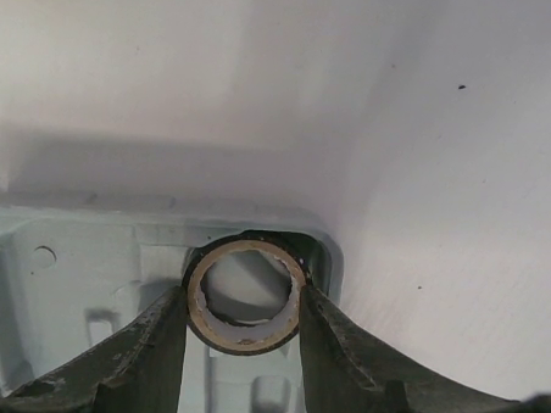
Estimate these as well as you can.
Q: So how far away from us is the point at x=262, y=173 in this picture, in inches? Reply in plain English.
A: The depth of the point at x=262, y=173 is 6.2 in.
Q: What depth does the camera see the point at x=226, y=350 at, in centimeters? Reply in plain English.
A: The distance between the lens and the point at x=226, y=350 is 15.2 cm.
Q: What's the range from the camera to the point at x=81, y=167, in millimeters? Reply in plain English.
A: The estimated depth of the point at x=81, y=167 from the camera is 154 mm.
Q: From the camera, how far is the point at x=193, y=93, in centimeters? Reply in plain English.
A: From where the picture was taken, the point at x=193, y=93 is about 14.6 cm away.
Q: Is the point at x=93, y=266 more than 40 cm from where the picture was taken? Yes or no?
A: No.
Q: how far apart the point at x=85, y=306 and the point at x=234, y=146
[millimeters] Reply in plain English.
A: Straight-line distance, the point at x=85, y=306 to the point at x=234, y=146: 81 mm.
